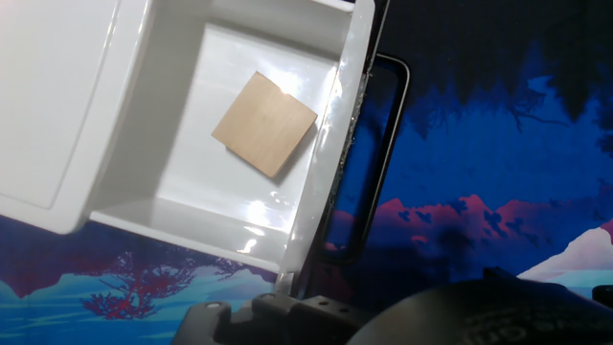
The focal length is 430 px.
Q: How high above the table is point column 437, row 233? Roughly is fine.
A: Point column 437, row 233 is 0.00 metres above the table.
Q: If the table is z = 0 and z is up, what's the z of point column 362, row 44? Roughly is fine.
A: Relative to the table, the height of point column 362, row 44 is 0.19 metres.
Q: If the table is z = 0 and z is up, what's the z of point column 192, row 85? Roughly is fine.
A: Measured up from the table, point column 192, row 85 is at 0.11 metres.
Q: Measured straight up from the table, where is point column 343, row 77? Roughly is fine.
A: Measured up from the table, point column 343, row 77 is at 0.19 metres.
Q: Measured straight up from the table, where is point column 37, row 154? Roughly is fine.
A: Measured up from the table, point column 37, row 154 is at 0.20 metres.
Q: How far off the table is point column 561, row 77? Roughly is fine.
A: Relative to the table, the height of point column 561, row 77 is 0.00 metres.
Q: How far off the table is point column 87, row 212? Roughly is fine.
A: Point column 87, row 212 is 0.19 metres above the table.
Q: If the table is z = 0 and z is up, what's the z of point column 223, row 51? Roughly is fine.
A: Measured up from the table, point column 223, row 51 is at 0.10 metres.
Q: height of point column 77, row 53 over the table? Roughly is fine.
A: Point column 77, row 53 is 0.20 metres above the table.
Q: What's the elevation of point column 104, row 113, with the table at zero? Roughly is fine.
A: Measured up from the table, point column 104, row 113 is at 0.20 metres.
